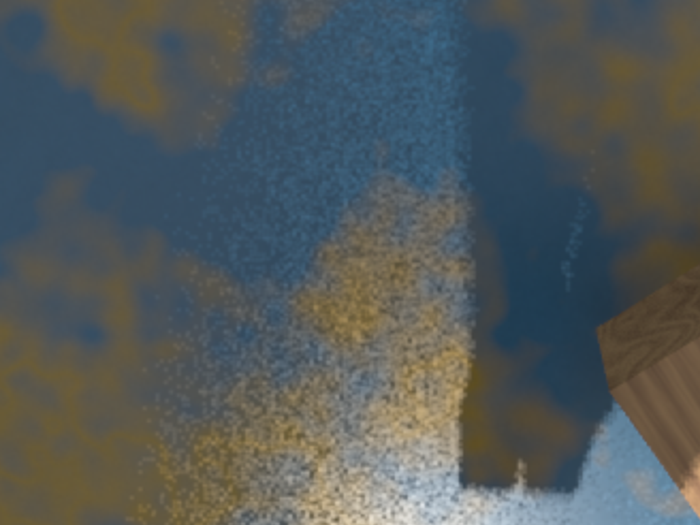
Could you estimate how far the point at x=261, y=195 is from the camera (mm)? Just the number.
144
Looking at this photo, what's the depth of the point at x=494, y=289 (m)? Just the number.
0.14
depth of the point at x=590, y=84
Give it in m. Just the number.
0.13
